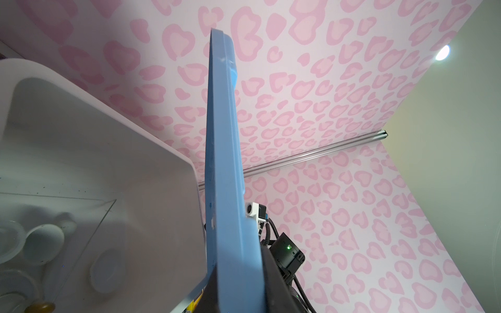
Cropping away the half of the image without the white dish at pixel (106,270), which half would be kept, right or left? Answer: left
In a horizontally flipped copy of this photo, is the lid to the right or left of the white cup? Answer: left
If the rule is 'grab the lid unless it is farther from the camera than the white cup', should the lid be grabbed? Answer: yes
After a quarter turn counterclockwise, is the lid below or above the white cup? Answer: above
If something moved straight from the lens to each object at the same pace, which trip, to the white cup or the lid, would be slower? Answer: the white cup
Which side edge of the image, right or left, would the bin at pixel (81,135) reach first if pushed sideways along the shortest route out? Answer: left
